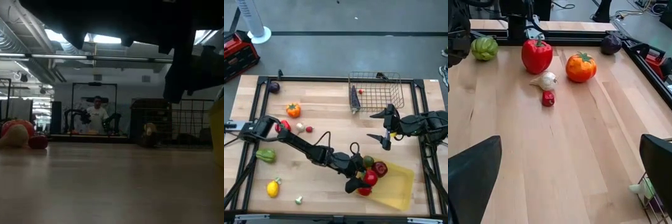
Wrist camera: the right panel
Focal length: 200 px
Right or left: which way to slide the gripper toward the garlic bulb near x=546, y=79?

left

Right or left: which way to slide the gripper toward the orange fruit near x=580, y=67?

right

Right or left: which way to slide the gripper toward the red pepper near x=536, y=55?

left

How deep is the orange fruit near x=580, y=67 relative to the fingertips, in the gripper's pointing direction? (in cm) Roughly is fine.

43 centimetres

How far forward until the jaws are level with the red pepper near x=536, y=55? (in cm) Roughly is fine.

43 centimetres

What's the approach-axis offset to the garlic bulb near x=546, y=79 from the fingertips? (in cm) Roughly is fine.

39 centimetres

